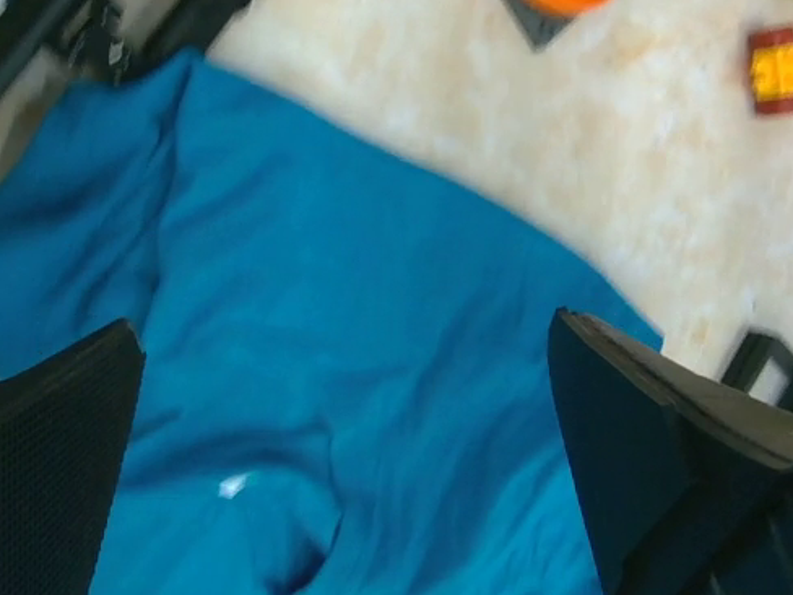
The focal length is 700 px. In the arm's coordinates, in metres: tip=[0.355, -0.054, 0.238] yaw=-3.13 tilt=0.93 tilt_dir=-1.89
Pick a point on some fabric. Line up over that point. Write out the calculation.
Fabric: at (348, 490)
Spot straight below the gripper: (182, 274)
Offset right in the picture ≈ 0.092 m
Offset up in the picture ≈ -0.121 m
Picture right, in the arm's axes = (cos(yaw), sin(yaw)) = (cos(-3.13), sin(-3.13)) = (-1.000, -0.012)
Picture up, in the arm's axes = (-sin(yaw), cos(yaw)) = (0.012, -1.000)
Move = offset right * picture right + offset up * picture up = 0.092 * (-1.000, -0.012) + (-0.121) * (0.012, -1.000) = (-0.093, 0.120) m
Goal = tip + move = (0.355, -0.054) + (-0.093, 0.120) = (0.262, 0.066) m
Length of the move = sqrt((-0.093)^2 + 0.120^2) = 0.152 m
Lined up already (within 0.02 m)? 0.152 >= 0.02, so no
